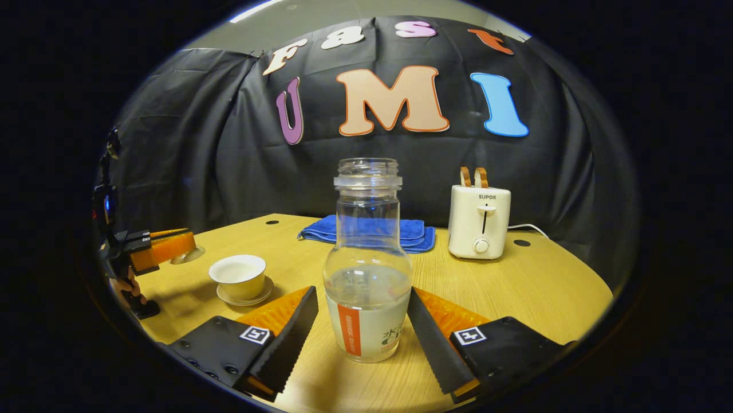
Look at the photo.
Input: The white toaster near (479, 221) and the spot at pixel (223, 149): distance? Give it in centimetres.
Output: 134.4 cm
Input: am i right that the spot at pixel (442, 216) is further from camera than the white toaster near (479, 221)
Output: yes
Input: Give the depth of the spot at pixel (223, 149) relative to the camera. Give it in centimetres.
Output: 84.6 cm
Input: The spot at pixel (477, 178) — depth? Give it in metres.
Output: 0.391 m
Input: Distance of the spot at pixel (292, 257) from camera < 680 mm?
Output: yes
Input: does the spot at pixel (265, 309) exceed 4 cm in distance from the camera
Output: yes
